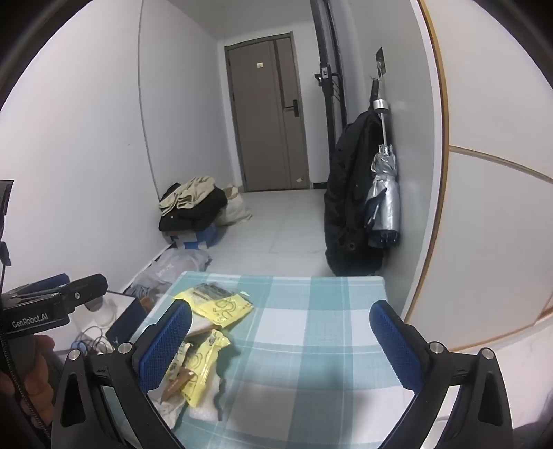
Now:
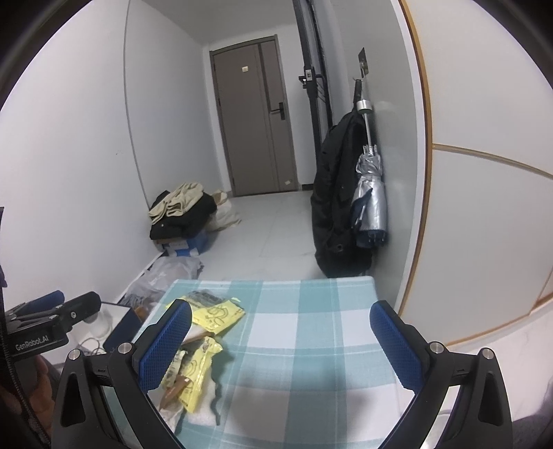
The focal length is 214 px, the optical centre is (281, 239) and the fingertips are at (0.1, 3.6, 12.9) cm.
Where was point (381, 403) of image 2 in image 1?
[387, 405]
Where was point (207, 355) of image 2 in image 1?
[214, 349]
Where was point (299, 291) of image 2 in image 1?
[310, 288]
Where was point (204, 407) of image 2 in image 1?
[207, 402]
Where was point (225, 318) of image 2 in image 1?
[233, 312]
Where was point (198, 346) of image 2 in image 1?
[204, 339]
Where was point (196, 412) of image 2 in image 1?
[198, 407]
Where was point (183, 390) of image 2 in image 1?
[186, 383]
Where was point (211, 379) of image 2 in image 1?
[215, 373]
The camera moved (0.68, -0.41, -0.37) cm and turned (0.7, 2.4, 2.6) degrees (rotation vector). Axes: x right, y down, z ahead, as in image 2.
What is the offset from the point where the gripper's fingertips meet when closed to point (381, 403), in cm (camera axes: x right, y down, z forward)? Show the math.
In image 1: (387, 405)
Lens distortion: too large to triangulate
Depth by eye ≈ 17.4 cm
Right of the camera ≈ 11.7 cm
Down from the camera ≈ 19.5 cm
From the fingertips = (right, down, depth) - fingertips = (11.7, 19.5, 17.4) - (0.1, 3.6, 12.9) = (11.6, 15.9, 4.5) cm
Between the fingers? no
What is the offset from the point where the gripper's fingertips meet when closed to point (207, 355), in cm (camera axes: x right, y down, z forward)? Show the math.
In image 1: (214, 349)
Lens distortion: too large to triangulate
Depth by eye ≈ 21.5 cm
Right of the camera ≈ -8.8 cm
Down from the camera ≈ 13.9 cm
From the fingertips = (right, down, depth) - fingertips = (-8.8, 13.9, 21.5) - (0.1, 3.6, 12.9) = (-8.9, 10.3, 8.6) cm
Between the fingers? no
